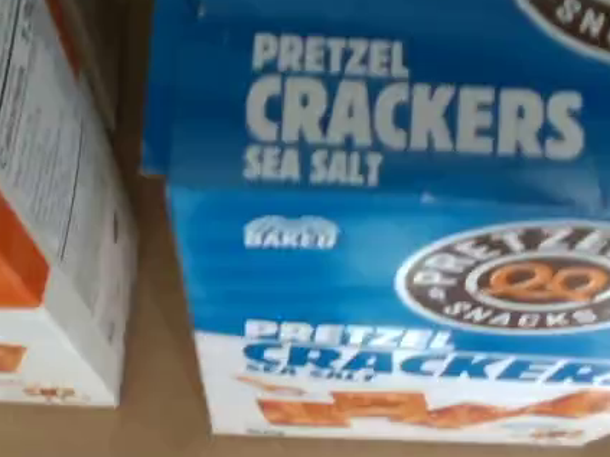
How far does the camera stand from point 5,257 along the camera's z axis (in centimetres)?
17.8

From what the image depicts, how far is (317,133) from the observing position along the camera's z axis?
13.7 centimetres

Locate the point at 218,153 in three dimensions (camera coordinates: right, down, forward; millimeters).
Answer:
(-13, -12, 134)

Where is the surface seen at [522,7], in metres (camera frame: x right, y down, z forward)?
(0.036, -0.036, 0.149)

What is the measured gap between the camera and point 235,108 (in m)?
0.137

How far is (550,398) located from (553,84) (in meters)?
0.132

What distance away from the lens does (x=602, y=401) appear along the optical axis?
0.835ft

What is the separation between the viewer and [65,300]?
9.03 inches

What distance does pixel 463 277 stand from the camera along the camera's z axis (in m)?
0.167

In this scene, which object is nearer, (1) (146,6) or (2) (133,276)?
(2) (133,276)

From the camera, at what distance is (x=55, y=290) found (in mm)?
218

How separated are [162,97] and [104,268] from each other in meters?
0.151

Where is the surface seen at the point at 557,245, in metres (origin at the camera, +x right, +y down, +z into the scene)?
(0.044, 0.003, 0.154)

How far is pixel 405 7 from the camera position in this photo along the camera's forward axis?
0.146m

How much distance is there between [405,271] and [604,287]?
0.039 m

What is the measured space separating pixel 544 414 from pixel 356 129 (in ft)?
0.551

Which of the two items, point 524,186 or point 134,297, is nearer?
point 524,186

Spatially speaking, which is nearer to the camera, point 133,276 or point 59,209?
point 59,209

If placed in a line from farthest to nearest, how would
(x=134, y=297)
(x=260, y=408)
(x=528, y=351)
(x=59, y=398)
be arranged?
(x=134, y=297) > (x=59, y=398) > (x=260, y=408) > (x=528, y=351)

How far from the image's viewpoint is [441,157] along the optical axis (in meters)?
0.140

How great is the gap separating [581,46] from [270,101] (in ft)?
0.174

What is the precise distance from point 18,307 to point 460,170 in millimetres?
119

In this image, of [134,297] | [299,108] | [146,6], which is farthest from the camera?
[146,6]
